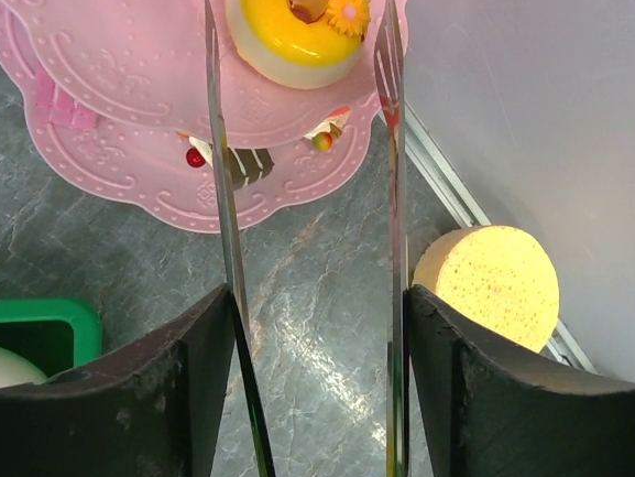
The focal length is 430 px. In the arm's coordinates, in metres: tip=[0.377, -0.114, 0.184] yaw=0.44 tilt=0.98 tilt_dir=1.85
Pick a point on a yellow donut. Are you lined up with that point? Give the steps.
Yellow donut: pixel (297, 28)
Where the gripper would land if lowered straight down: (267, 286)
Gap right in the picture ≈ -0.001 m
Gap up in the picture ≈ 0.117 m
Picture right, in the arm's axes = (cos(yaw), sin(yaw)) = (cos(0.44), sin(0.44)) = (0.905, 0.426)
Picture up, in the arm's axes = (-sin(yaw), cos(yaw)) = (-0.426, 0.905)
Move = gap right × picture right + gap up × picture up = -0.001 × (0.905, 0.426) + 0.117 × (-0.426, 0.905) = (-0.051, 0.105) m
New position = tip + move = (0.377, -0.114) + (-0.051, 0.105) = (0.326, -0.009) m
Distance to move = √((-0.051)² + 0.105²) = 0.117 m
Lined up (within 0.02 m)? 0.117 ≥ 0.02, so no
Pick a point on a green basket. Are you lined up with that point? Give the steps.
Green basket: pixel (55, 333)
Where the gripper would land if lowered straight down: (267, 286)
Gap right in the picture ≈ -0.132 m
Gap up in the picture ≈ -0.026 m
Picture right, in the arm's axes = (cos(yaw), sin(yaw)) = (cos(0.44), sin(0.44)) = (0.905, 0.426)
Picture up, in the arm's axes = (-sin(yaw), cos(yaw)) = (-0.426, 0.905)
Move = gap right × picture right + gap up × picture up = -0.132 × (0.905, 0.426) + (-0.026) × (-0.426, 0.905) = (-0.108, -0.080) m
New position = tip + move = (0.377, -0.114) + (-0.108, -0.080) = (0.269, -0.194) m
Distance to move = √((-0.108)² + (-0.080)²) = 0.134 m
Lined up (within 0.02 m)? 0.134 ≥ 0.02, so no
